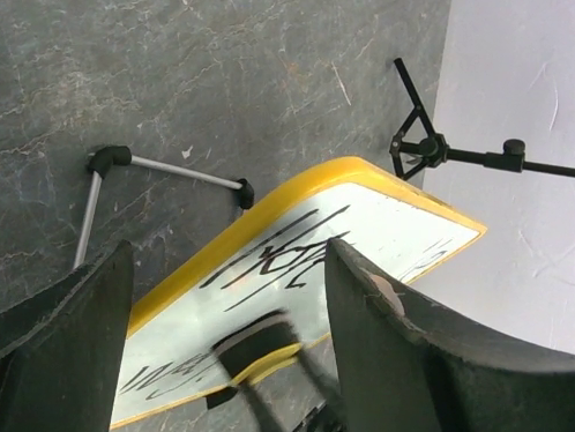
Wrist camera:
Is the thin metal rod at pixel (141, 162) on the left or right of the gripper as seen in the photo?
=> left
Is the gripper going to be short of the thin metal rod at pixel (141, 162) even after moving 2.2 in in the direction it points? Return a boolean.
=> True
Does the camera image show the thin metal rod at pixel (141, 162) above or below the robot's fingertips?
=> Above
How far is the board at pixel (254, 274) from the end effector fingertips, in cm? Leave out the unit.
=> 2.0
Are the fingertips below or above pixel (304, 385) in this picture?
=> Above
